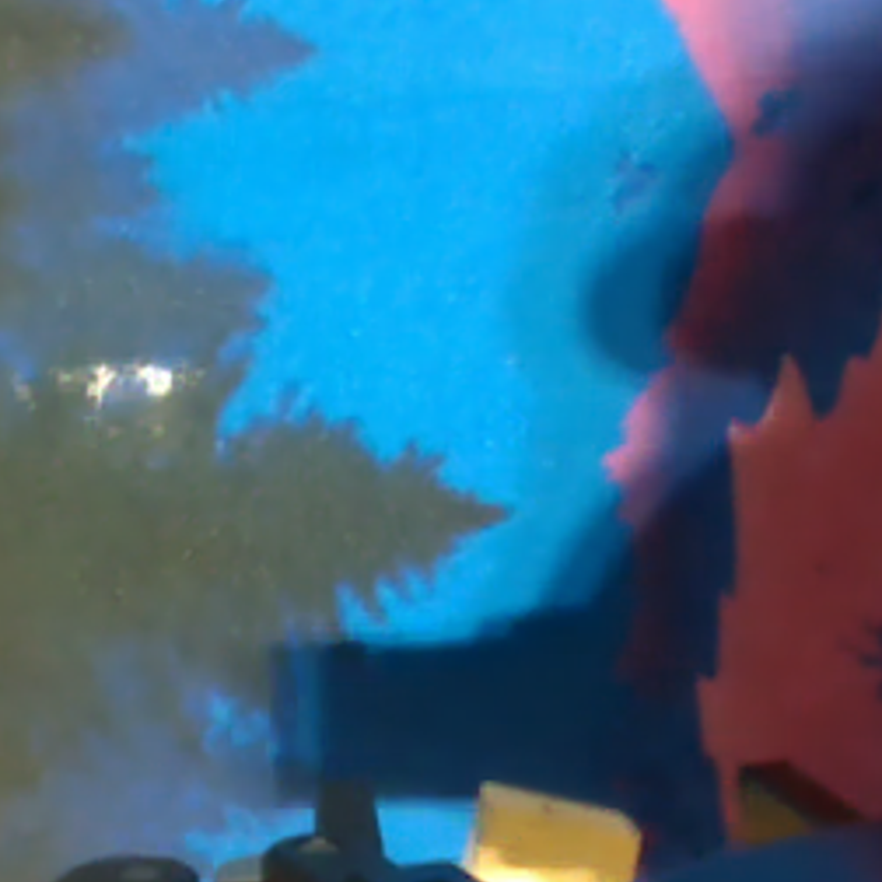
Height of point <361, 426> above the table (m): 0.000
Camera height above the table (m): 0.280
